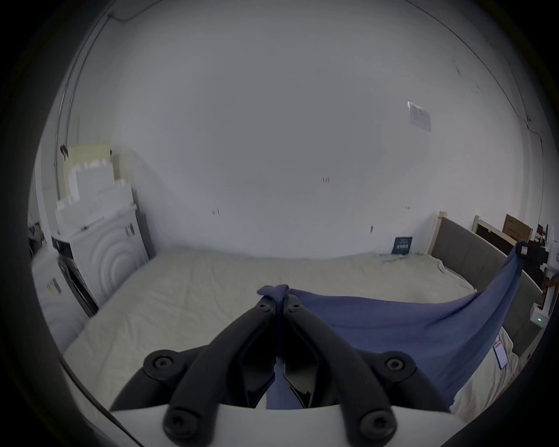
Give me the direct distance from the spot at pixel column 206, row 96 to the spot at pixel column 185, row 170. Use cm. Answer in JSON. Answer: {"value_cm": 47.3}
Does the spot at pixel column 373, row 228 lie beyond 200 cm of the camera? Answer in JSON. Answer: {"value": false}
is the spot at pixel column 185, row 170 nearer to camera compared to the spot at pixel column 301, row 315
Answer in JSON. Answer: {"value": false}
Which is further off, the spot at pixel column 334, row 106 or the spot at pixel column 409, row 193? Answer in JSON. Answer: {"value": "spot at pixel column 409, row 193"}
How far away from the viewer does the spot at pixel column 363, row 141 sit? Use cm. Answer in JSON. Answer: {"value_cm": 77.8}
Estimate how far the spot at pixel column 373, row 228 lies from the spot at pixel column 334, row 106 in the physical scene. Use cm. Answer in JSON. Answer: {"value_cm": 77.1}
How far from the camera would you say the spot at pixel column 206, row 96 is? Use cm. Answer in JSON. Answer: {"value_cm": 70.4}
